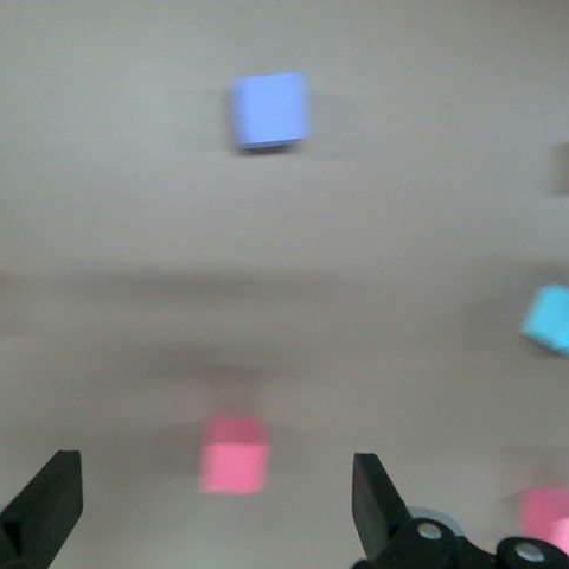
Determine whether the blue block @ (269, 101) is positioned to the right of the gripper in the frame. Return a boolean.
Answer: True
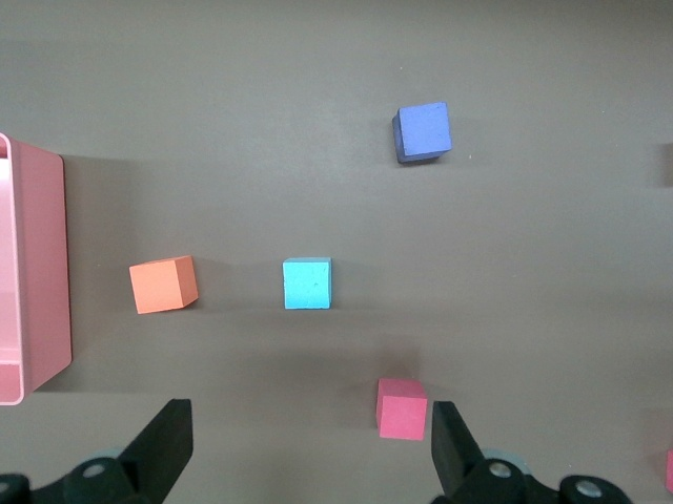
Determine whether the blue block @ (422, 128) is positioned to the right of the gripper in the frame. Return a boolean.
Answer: True
